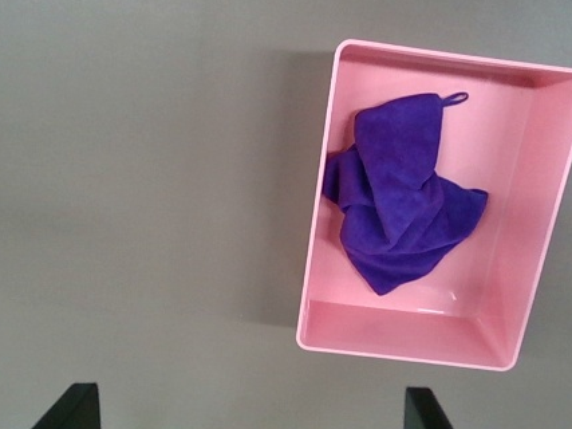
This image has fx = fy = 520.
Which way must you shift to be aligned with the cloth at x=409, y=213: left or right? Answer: right
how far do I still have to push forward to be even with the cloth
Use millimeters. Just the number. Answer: 394
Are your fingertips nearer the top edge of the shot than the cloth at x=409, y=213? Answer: no
